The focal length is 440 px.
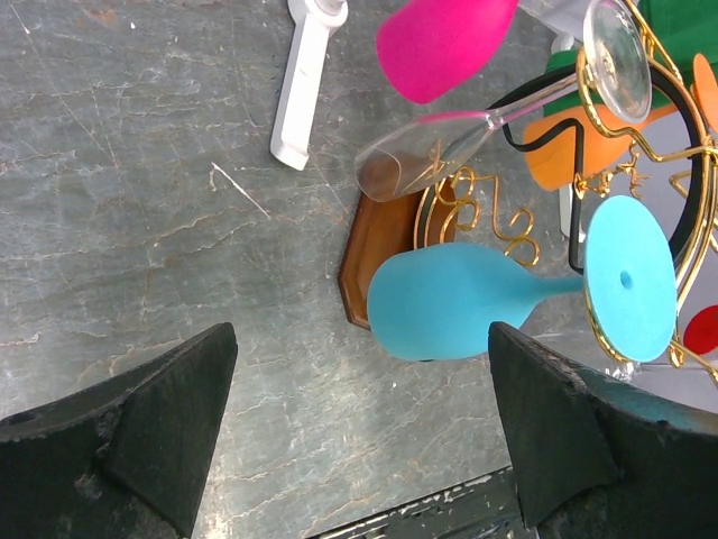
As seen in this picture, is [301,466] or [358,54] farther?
[358,54]

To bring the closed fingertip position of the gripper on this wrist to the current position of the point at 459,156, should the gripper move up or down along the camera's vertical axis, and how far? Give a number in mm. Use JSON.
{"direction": "up", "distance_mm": 103}

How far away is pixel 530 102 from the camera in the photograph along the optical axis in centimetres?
26.8

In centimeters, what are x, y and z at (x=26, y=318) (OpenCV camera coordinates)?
(-22.7, 3.3, 28.9)

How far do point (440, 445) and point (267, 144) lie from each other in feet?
1.231

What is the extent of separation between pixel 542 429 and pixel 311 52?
41.7cm

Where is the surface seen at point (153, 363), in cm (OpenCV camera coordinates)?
(-5.2, 2.3, 10.5)

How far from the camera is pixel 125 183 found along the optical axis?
0.334m

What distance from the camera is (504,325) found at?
136 millimetres

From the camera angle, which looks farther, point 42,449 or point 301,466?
point 301,466

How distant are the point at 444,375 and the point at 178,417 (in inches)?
17.45

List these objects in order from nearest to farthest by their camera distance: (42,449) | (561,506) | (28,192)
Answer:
(42,449) < (561,506) < (28,192)

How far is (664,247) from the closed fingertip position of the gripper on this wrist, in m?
0.164

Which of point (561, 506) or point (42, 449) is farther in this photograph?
point (561, 506)

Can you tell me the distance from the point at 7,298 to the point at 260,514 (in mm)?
253

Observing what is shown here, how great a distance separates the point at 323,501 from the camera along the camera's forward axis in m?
0.404

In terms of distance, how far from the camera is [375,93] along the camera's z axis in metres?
0.499

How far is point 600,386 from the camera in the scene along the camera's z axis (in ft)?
0.284

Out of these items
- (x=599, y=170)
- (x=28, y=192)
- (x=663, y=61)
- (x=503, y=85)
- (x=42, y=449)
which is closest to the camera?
(x=42, y=449)

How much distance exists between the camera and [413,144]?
33.8 cm

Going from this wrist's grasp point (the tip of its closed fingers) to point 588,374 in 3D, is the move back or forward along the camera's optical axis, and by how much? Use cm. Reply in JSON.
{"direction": "back", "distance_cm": 5.5}

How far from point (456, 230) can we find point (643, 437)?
50.2 centimetres

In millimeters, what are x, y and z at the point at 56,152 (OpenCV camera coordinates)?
(-221, -83, 309)

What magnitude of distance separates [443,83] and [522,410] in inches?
12.72

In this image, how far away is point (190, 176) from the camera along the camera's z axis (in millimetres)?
364

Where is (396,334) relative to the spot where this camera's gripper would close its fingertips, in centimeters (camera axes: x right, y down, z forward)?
(2.3, 2.4, 14.4)

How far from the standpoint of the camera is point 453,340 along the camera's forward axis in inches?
10.45
